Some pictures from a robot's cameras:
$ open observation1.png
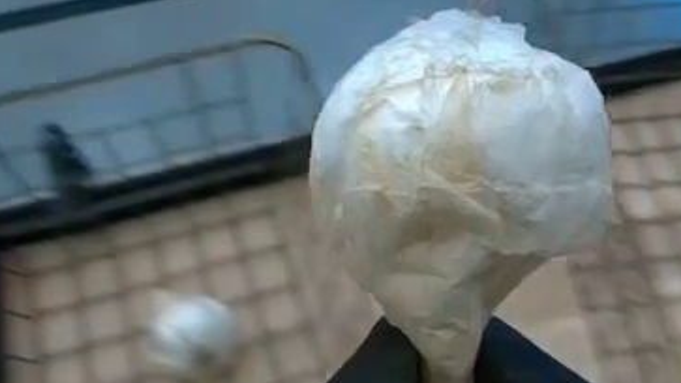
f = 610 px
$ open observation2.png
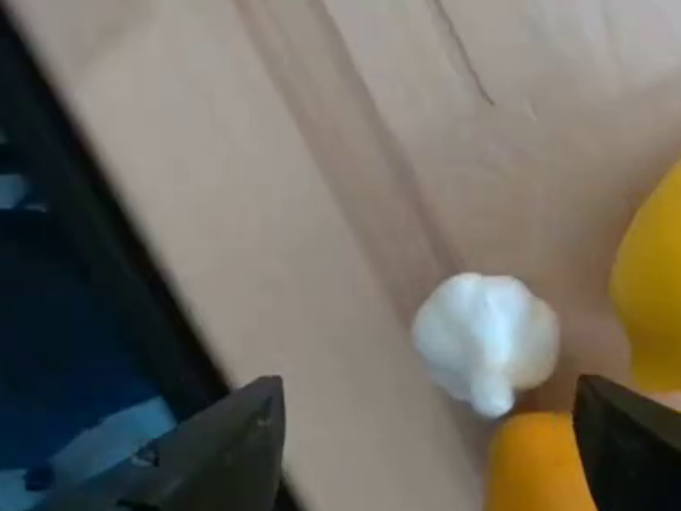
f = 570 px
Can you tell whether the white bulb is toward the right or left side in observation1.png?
left

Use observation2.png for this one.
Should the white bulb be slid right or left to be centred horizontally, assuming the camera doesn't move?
left

